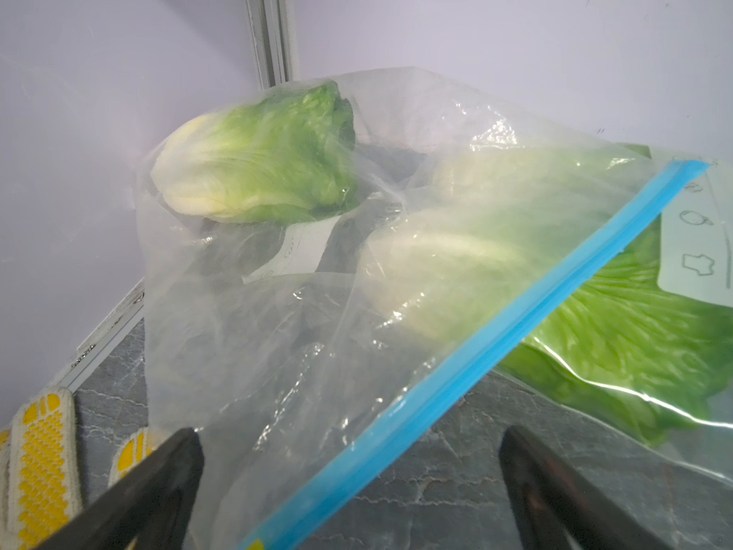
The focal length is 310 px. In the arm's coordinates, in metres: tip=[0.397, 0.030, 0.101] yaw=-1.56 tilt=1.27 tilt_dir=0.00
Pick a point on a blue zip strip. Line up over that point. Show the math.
Blue zip strip: pixel (496, 333)
Spot straight below the gripper: (344, 511)
Error right in the image ≈ 0.053 m
Error up in the image ≈ 0.030 m
Image right, in the arm's axes = (cos(yaw), sin(yaw)) = (cos(-1.56), sin(-1.56)) = (0.011, -1.000)
Image up, in the arm's axes = (-sin(yaw), cos(yaw)) = (1.000, 0.011)
Move = error right * image right + error up * image up = 0.053 * (0.011, -1.000) + 0.030 * (1.000, 0.011) = (0.031, -0.053) m
New position = tip + move = (0.397, 0.030) + (0.031, -0.053) = (0.428, -0.023) m
Length of the move = sqrt(0.031^2 + (-0.053)^2) = 0.061 m
Lined up before moving (within 0.02 m)? 0.061 >= 0.02, so no
